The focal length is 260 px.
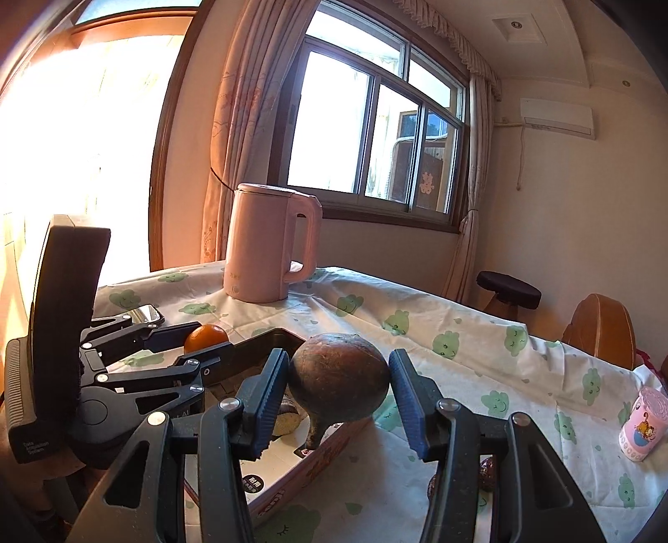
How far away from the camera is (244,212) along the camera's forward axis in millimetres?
422

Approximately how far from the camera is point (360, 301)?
470mm

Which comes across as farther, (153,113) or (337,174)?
(337,174)

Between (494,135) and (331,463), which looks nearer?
(331,463)

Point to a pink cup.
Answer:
(641,424)

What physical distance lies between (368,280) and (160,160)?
0.98m

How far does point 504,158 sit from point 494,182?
28.7 centimetres

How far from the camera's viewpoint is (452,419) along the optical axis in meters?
0.07

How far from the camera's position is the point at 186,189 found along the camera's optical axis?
88.8 centimetres

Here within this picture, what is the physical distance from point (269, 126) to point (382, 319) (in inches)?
40.61

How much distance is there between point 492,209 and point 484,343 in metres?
2.35

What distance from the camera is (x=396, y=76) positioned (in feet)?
4.20

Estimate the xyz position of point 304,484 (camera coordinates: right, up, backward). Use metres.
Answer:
(-0.025, -0.154, -0.156)

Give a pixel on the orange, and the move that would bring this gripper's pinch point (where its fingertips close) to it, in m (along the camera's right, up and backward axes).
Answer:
(206, 336), offset (-0.100, -0.001, -0.045)

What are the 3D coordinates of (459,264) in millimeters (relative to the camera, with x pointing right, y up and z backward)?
(1133, 218, -2167)

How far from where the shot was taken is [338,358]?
0.340ft

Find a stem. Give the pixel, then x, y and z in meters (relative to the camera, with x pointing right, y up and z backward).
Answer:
[338, 384], at (0.001, -0.039, -0.099)

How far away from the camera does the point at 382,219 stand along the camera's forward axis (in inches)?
62.31

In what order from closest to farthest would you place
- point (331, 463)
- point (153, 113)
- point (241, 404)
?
point (241, 404), point (331, 463), point (153, 113)

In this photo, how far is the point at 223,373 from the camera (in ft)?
0.84
